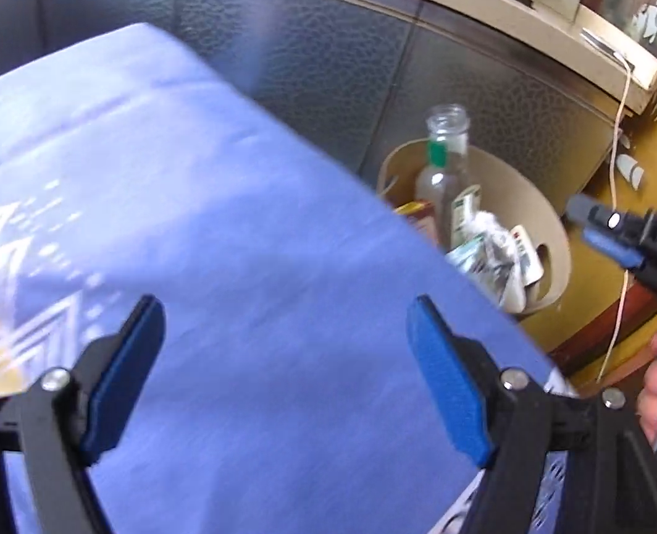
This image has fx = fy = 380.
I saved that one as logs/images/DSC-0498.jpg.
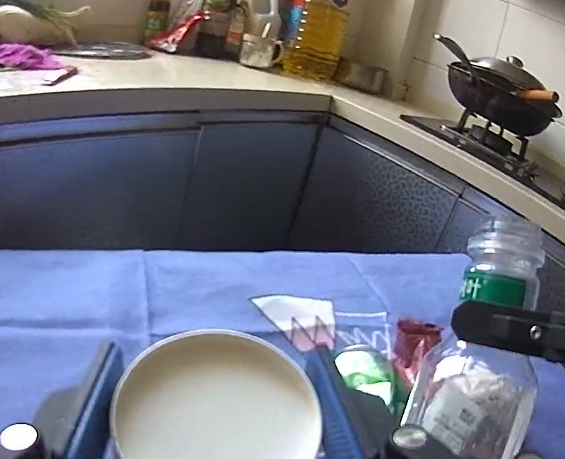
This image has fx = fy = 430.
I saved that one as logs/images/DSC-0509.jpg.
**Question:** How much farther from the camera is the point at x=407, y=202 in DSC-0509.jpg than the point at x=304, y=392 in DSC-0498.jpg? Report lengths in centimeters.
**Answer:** 77 centimeters

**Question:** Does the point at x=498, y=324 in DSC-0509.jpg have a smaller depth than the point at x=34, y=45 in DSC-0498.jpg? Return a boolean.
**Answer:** true

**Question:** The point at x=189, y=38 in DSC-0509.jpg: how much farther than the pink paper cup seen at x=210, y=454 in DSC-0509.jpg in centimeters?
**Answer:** 99 centimeters

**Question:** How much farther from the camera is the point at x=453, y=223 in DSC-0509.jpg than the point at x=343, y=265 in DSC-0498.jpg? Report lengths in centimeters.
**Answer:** 67 centimeters

